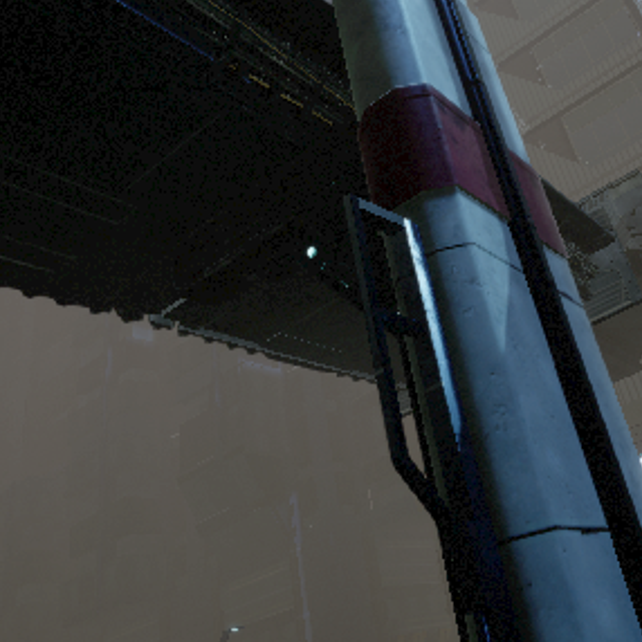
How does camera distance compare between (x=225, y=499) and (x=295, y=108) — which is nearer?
(x=295, y=108)

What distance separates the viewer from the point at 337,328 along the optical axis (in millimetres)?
11808

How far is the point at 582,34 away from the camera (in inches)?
1559

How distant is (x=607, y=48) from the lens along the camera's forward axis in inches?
1505

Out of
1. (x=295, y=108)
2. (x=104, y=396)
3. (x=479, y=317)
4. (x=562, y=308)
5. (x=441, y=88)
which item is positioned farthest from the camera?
(x=104, y=396)

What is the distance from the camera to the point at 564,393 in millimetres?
5198

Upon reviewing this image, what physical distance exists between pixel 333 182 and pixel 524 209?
7.14 feet

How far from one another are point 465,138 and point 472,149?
11 centimetres

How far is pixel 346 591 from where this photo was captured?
4242 cm

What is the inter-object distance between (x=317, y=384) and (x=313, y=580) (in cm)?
1148

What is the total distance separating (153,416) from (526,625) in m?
55.2

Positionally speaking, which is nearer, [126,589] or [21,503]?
[126,589]

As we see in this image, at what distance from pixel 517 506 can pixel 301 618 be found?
41.7 m

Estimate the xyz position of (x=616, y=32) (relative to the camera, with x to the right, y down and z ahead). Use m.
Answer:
(17.24, -16.91, 38.01)

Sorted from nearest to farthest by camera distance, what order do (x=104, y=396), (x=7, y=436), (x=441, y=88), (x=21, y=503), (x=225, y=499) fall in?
1. (x=441, y=88)
2. (x=225, y=499)
3. (x=104, y=396)
4. (x=21, y=503)
5. (x=7, y=436)

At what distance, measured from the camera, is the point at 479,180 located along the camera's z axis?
5676 mm

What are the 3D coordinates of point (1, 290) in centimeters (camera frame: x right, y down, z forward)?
(-3190, -391, 8165)

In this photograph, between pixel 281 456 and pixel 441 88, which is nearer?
pixel 441 88

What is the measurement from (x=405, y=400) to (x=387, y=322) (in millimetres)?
10487

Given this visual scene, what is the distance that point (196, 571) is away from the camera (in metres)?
51.4

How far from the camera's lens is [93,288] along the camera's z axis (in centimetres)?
979

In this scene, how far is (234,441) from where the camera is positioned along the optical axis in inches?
1817

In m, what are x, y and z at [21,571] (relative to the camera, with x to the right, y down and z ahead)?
(-20.83, 17.55, 59.88)
